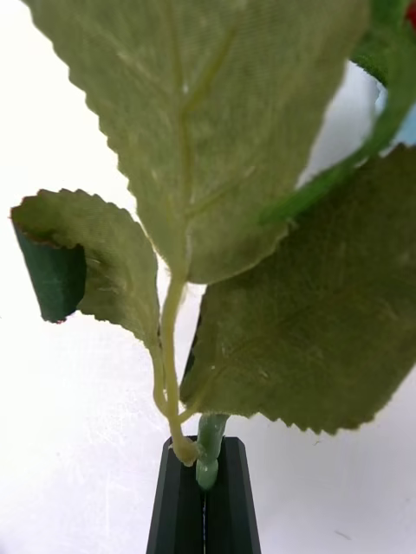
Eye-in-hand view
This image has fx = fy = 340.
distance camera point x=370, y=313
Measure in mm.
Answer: approx. 62 millimetres
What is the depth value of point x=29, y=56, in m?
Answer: approx. 0.167 metres
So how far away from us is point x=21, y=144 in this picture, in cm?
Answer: approx. 17.3 centimetres
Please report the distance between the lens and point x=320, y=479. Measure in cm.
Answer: approx. 21.0 centimetres
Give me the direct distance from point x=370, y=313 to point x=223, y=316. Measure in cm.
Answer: approx. 3.0 centimetres
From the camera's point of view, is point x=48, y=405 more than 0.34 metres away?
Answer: no
